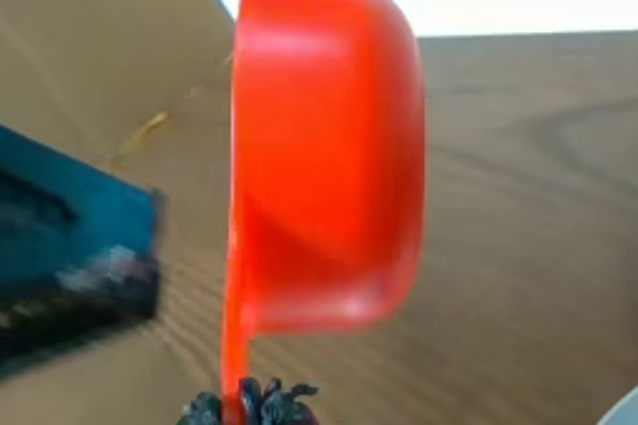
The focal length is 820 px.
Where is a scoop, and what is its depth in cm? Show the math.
Position in the image: (327, 96)
Endpoints: (232, 210), (421, 218)
Apparent size = sqrt((421 - 232)**2 + (218 - 210)**2) = 189 px
Real size ~ 2.5 cm
Distance from the camera = focal length * real size / apparent size = 820 * 2.5 / 189 = 10.8 cm
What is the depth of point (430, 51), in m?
0.681
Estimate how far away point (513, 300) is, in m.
0.409
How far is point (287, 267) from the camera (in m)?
0.103
